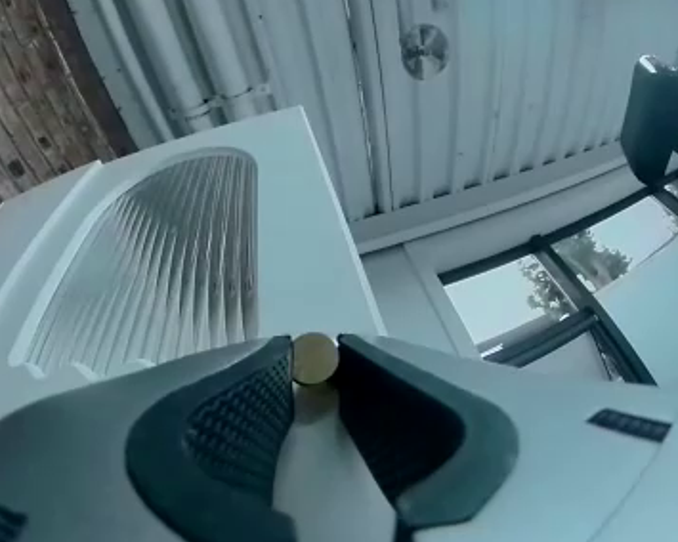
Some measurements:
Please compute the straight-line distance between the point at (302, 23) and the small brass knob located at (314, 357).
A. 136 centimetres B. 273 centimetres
A

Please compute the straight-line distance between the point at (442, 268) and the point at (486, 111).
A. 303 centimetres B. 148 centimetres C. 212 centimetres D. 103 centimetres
D

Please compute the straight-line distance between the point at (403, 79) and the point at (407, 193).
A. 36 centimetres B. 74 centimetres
B

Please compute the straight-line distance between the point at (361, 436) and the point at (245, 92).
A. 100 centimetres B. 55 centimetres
A

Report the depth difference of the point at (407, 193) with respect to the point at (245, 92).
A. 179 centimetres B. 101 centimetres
B

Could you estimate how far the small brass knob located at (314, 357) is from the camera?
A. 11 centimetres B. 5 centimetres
A

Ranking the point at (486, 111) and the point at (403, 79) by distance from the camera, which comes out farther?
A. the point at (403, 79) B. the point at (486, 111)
B

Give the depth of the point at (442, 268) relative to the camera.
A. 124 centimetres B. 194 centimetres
B

